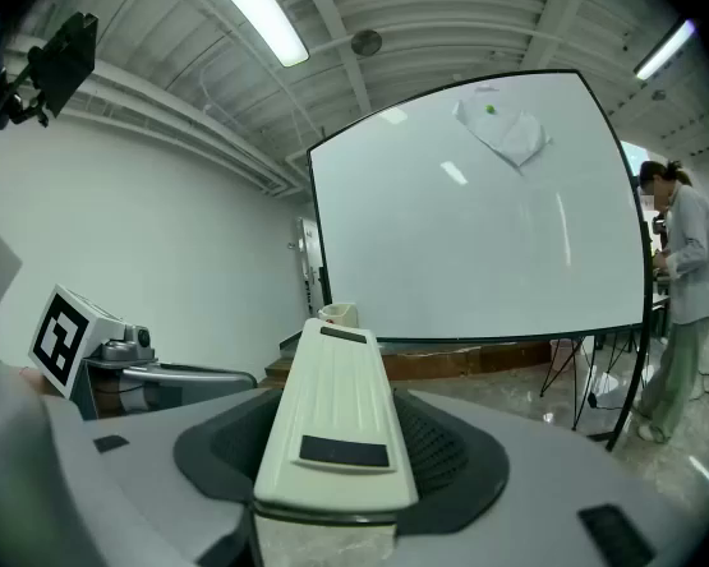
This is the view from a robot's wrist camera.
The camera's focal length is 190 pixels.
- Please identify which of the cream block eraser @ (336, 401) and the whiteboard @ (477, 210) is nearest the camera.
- the cream block eraser
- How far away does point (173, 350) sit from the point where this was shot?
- 114 centimetres
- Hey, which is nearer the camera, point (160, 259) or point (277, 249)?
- point (160, 259)
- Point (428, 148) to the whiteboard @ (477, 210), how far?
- 27 centimetres
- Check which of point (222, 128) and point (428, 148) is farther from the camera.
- point (222, 128)
